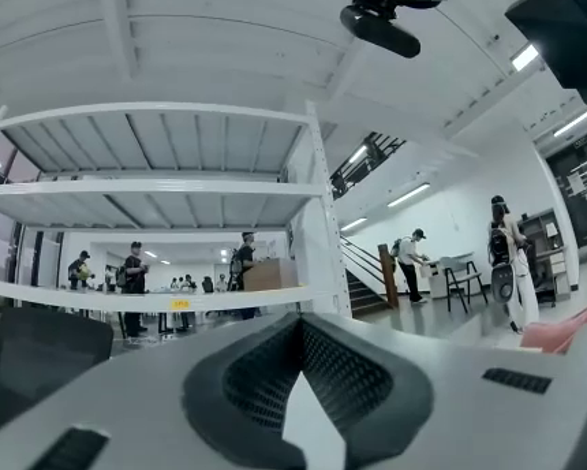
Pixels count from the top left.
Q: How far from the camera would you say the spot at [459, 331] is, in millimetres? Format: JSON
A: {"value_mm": 1646}
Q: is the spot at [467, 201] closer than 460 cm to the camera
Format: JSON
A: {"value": true}
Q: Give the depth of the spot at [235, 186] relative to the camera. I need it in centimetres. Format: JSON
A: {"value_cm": 76.9}
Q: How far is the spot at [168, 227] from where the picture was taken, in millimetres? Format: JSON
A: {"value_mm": 1167}
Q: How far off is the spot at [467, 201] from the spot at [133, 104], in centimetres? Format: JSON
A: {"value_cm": 461.8}
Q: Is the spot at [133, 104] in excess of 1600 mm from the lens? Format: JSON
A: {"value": false}
